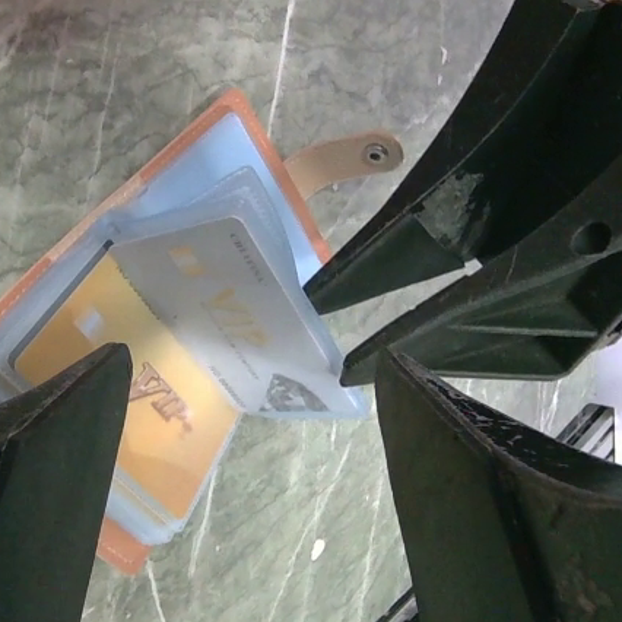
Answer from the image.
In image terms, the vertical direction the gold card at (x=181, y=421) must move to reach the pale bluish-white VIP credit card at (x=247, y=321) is up.
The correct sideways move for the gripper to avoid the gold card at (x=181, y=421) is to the right.
